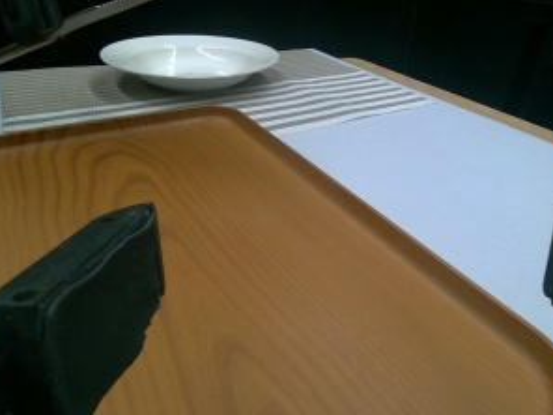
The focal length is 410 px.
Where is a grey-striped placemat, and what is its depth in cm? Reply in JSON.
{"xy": [312, 92], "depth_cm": 52.3}
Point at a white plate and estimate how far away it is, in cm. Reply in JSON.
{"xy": [195, 64], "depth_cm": 54.9}
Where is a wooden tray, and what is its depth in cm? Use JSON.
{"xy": [320, 320], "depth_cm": 20.3}
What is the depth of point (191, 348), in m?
0.18
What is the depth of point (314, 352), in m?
0.19
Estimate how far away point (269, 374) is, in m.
0.17
